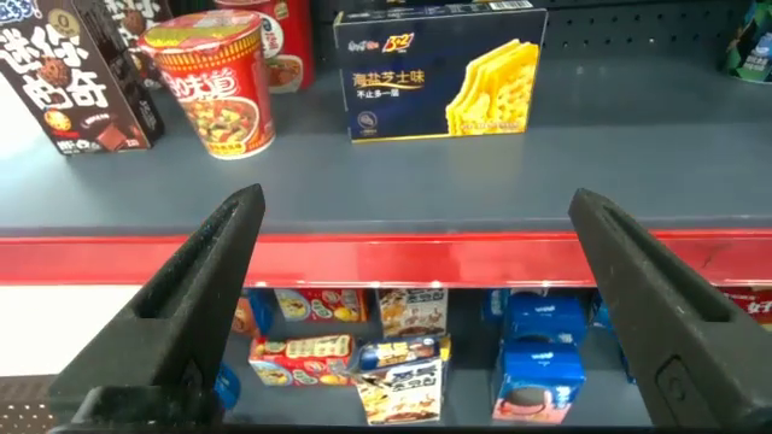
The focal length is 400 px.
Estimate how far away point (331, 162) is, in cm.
32.1
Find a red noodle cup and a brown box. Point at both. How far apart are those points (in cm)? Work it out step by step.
Red noodle cup: pixel (212, 78), depth ≈ 27.8 cm
Brown box: pixel (79, 78), depth ≈ 30.3 cm
Difference across the image ≈ 11.6 cm
Depth difference = 30.3 - 27.8 = 2.5 cm
Distance = √(difference across the image² + depth difference²) = √(11.6² + 2.5²) = 11.9 cm
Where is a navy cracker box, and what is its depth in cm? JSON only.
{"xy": [440, 72], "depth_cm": 30.2}
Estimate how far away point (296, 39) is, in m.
0.376
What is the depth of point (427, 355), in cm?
44.3
